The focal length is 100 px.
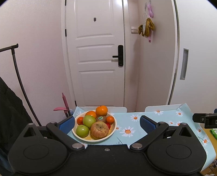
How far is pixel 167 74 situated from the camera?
571 mm

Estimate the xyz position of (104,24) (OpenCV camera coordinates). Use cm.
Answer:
(-3.3, -86.7, 106.0)

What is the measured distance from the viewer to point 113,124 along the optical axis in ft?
1.442

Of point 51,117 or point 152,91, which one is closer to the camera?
point 152,91

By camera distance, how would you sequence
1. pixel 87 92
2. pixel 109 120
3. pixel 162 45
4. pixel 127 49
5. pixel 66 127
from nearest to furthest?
1. pixel 66 127
2. pixel 109 120
3. pixel 162 45
4. pixel 127 49
5. pixel 87 92

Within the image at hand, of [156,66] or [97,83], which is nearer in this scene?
[156,66]

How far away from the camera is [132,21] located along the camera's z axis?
1.014 m

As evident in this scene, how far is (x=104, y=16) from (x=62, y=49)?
0.710m

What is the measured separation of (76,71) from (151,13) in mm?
1167

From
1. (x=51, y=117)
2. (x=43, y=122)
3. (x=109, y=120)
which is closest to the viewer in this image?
(x=109, y=120)

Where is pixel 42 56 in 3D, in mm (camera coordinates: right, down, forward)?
(-632, -367, 791)

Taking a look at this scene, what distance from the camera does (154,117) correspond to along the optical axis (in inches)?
19.43

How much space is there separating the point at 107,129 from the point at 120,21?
4.097 feet

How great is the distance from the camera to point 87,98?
1.535 metres

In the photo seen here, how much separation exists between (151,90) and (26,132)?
0.966 metres

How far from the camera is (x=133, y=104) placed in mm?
1553

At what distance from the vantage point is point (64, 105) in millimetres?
1294

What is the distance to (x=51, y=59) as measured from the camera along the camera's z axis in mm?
960

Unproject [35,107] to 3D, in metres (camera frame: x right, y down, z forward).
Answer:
(-0.625, 0.118, 0.716)

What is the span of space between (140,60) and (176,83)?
74.8 cm

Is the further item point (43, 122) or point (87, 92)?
point (87, 92)

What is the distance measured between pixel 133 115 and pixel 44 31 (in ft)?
3.621

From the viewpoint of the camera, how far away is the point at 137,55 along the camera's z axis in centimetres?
121.0
